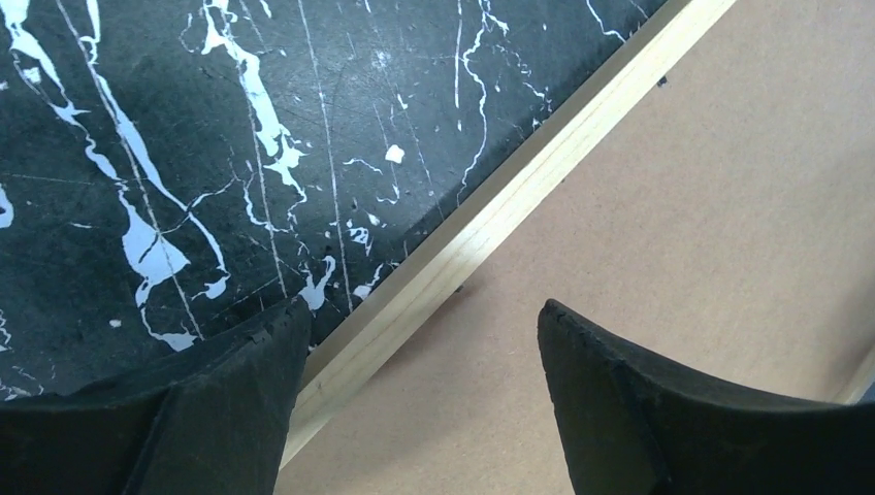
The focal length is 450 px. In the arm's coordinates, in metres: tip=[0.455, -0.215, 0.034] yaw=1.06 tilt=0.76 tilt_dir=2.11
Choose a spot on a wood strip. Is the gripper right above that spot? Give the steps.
Wood strip: at (345, 361)
Spot straight below the gripper: (417, 301)
Gap right in the image: about -0.026 m
Gap up in the image: about -0.017 m
Image right, in the arm's axes = (cos(yaw), sin(yaw)) = (cos(1.06), sin(1.06)) = (0.489, 0.872)
Image up, in the arm's axes = (-sin(yaw), cos(yaw)) = (-0.872, 0.489)
Move = gap right * image right + gap up * image up = -0.026 * (0.489, 0.872) + (-0.017) * (-0.872, 0.489) = (0.002, -0.031) m
Goal = tip + move = (0.455, -0.215) + (0.002, -0.031) = (0.457, -0.246) m
Distance to move = sqrt(0.002^2 + (-0.031)^2) = 0.031 m
Lined up (within 0.02 m)? 0.031 >= 0.02, so no
